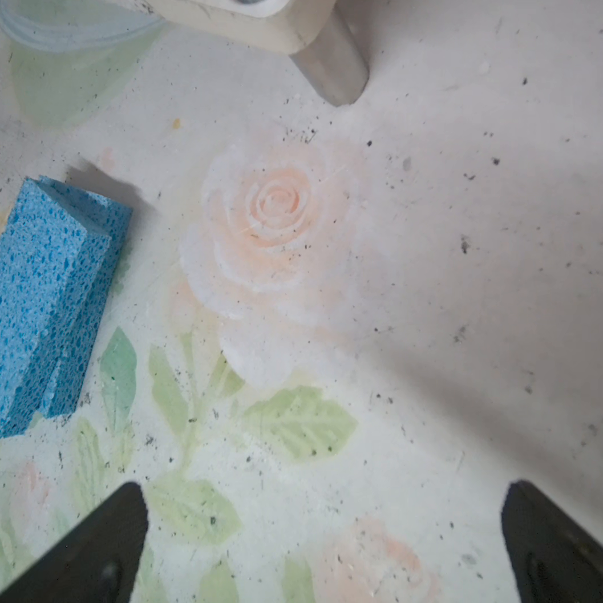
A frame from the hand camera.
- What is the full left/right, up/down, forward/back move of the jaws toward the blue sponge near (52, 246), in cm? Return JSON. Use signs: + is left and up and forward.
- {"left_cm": 14.4, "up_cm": 1.2, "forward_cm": 13.2}
